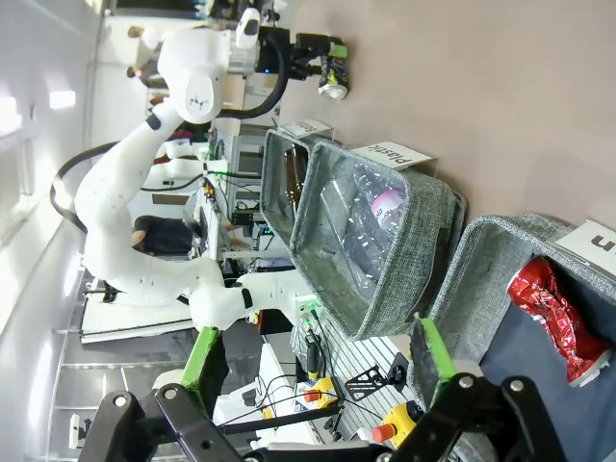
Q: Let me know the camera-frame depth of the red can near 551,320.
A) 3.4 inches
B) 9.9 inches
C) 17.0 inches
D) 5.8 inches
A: B
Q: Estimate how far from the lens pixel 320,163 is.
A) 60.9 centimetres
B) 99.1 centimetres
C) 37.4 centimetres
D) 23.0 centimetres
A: A
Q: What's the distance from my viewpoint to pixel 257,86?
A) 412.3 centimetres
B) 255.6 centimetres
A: B
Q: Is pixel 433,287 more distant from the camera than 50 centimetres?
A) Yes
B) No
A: B
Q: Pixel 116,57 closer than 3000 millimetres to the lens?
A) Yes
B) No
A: B
